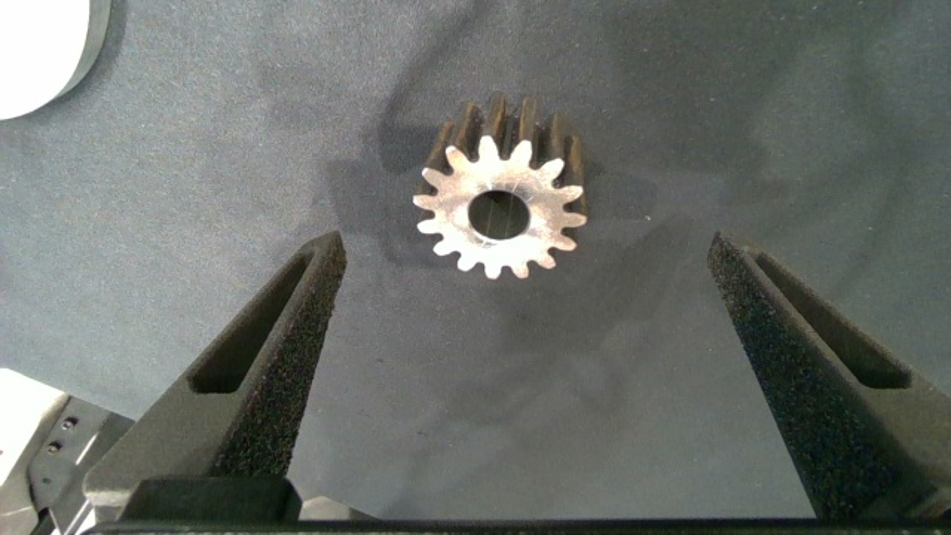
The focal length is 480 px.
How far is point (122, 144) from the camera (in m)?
0.151
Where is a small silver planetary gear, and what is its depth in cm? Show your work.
Position in the image: (477, 207)
Endpoints: (429, 156), (586, 221)
Size in the image = sqrt((586 - 429)^2 + (221 - 156)^2) = 170 px
Actual size ≈ 4.1 cm
Distance from the camera = focal length * actual size / size in the image = 480 * 4.1 / 170 = 11.6 cm
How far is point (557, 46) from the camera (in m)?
0.117
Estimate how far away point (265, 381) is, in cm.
8.1
